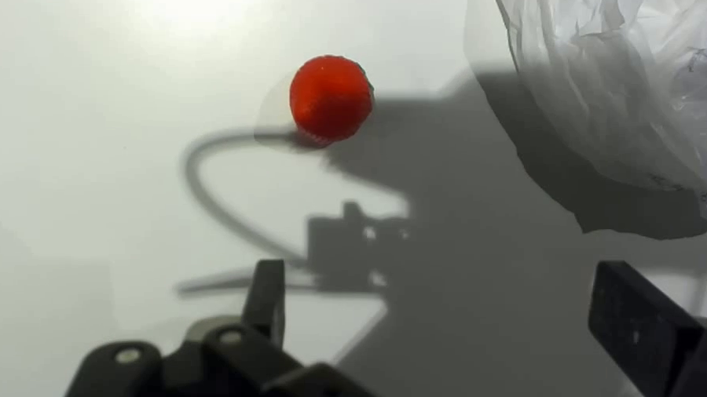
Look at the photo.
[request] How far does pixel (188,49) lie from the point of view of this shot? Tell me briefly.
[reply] Depth: 31.9 cm.
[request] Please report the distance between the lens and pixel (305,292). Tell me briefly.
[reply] Its depth is about 36.5 cm.
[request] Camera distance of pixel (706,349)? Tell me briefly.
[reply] Roughly 11.3 cm.
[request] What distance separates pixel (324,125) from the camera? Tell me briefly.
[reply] Looks like 29.2 cm.
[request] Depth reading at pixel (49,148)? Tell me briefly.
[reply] Looks like 32.9 cm.
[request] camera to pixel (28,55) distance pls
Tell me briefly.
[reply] About 31.4 cm.
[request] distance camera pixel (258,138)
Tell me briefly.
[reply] Somewhere near 33.6 cm.
